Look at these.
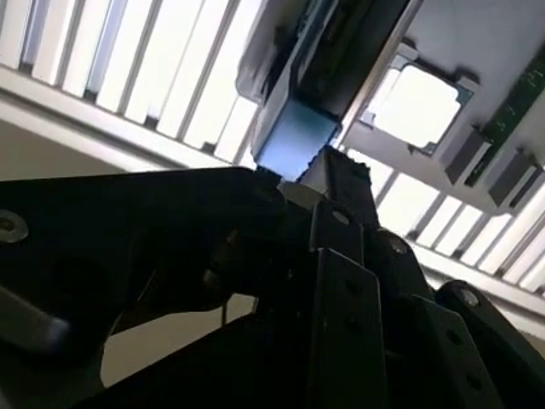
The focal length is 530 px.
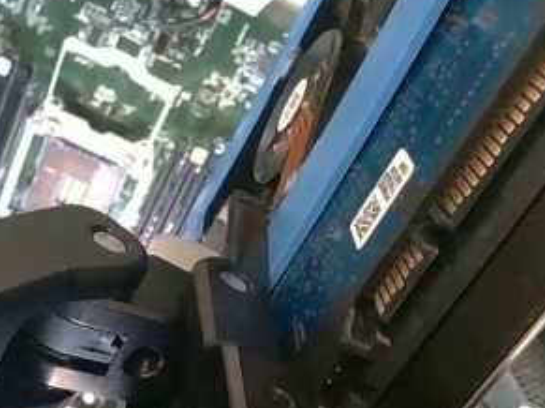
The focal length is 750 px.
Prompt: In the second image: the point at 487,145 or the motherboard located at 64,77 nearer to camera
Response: the point at 487,145

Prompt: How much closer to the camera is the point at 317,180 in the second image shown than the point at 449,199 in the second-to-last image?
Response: 226 mm

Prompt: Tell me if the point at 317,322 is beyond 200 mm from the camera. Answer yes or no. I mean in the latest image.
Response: no

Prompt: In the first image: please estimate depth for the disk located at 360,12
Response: 156 mm

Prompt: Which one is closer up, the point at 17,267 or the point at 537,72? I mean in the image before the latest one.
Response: the point at 17,267

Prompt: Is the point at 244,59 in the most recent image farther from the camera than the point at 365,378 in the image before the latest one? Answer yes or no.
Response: yes

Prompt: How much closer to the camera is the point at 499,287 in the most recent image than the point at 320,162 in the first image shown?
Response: 60 mm

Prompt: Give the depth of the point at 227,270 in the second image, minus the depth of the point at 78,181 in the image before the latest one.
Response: 26 mm

